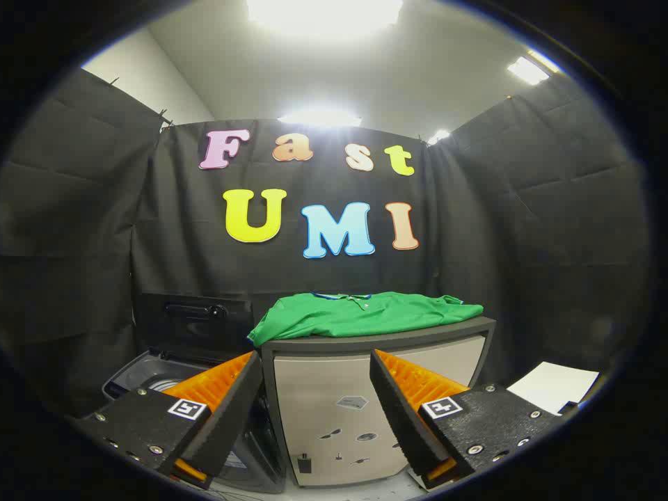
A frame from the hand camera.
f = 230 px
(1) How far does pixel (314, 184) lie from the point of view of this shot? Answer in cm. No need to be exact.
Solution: Depth: 116cm.
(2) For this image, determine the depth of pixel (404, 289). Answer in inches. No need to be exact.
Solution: Roughly 44in.
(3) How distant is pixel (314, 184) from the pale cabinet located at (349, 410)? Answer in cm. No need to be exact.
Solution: Somewhere around 113cm.
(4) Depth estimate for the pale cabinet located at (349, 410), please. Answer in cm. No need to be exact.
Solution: Approximately 29cm.
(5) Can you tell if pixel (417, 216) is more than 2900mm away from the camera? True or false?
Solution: false
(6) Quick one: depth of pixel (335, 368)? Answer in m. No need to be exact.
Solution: 0.29m, roughly.
